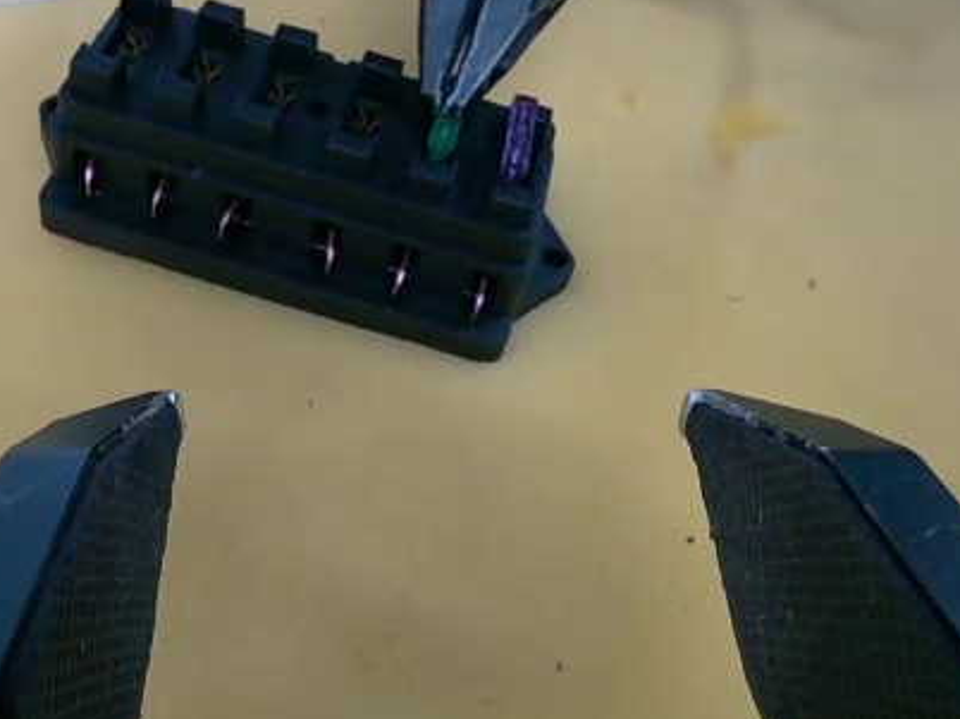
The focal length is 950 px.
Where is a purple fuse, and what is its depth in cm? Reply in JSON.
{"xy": [524, 137], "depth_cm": 16.7}
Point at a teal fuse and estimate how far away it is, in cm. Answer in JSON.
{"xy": [438, 137], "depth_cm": 17.1}
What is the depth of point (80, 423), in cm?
8.6
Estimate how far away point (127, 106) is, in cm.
17.3
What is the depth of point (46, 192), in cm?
18.4
